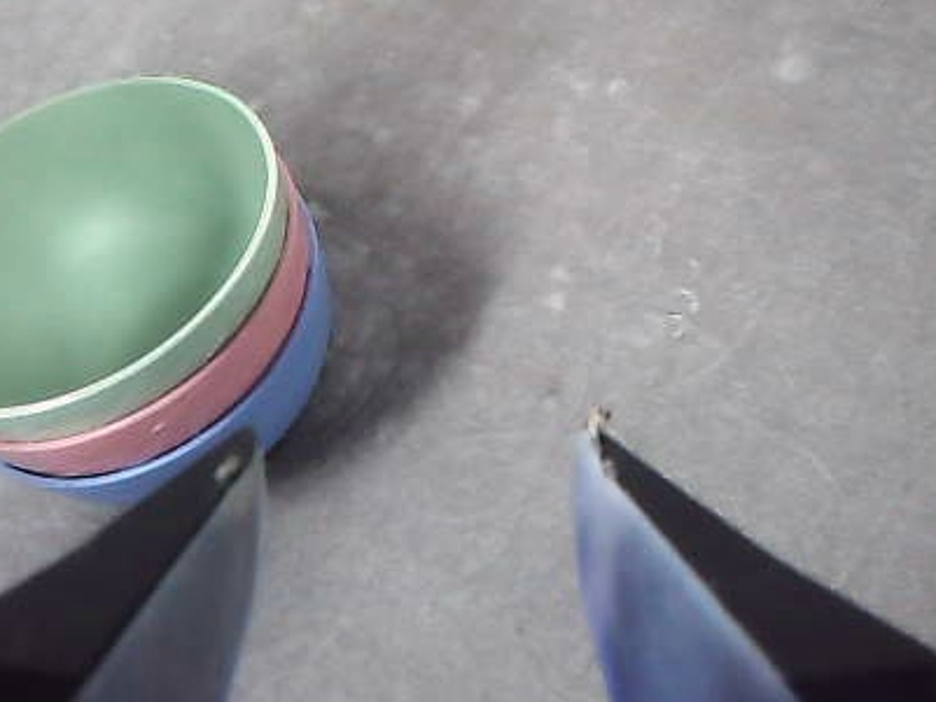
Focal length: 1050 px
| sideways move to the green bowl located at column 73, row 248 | 14.4 centimetres left. |
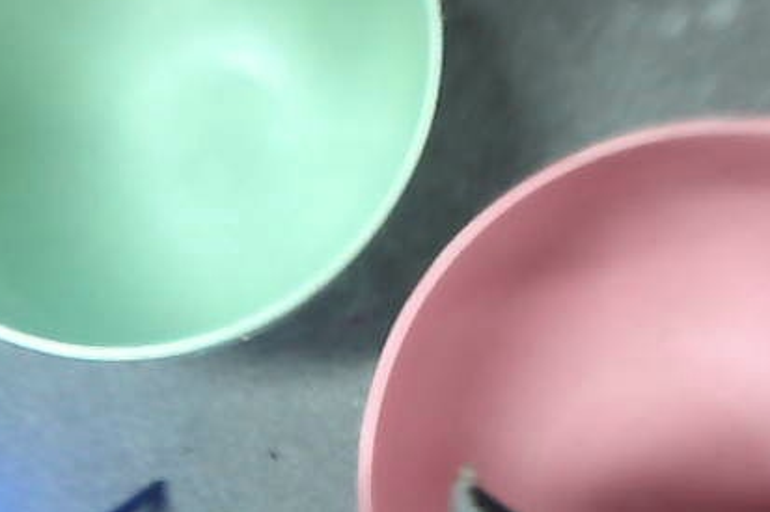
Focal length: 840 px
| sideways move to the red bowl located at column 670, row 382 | 9.9 centimetres right. |
